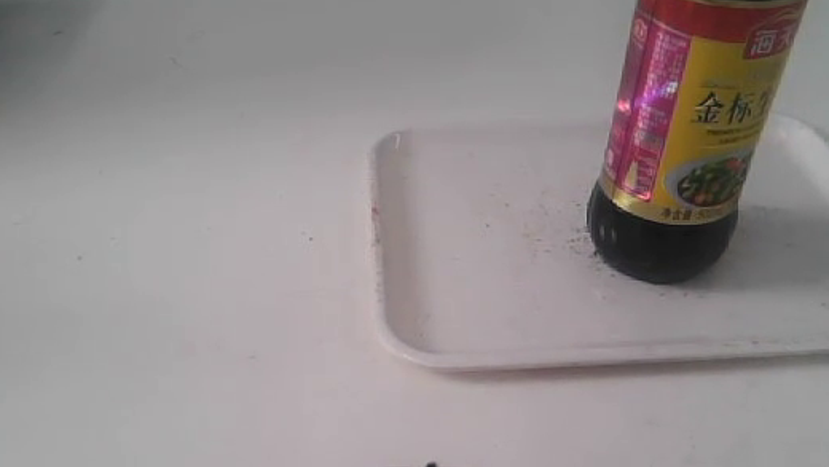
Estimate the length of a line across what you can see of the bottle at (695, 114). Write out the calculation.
Actual size ≈ 5.8 cm
Endpoints: (619, 89), (759, 135)
Size in the image = sqrt((759 - 619)^2 + (135 - 89)^2) = 147 px
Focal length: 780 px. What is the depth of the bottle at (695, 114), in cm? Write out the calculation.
Depth = focal length * actual size / size in the image = 780 * 5.8 / 147 = 30.8 cm
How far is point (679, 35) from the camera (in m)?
0.29
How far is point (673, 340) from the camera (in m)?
0.34
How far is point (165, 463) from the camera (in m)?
0.29
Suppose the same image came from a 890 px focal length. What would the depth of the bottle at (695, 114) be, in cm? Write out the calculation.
Depth = focal length * actual size / size in the image = 890 * 5.8 / 147 = 35.1 cm
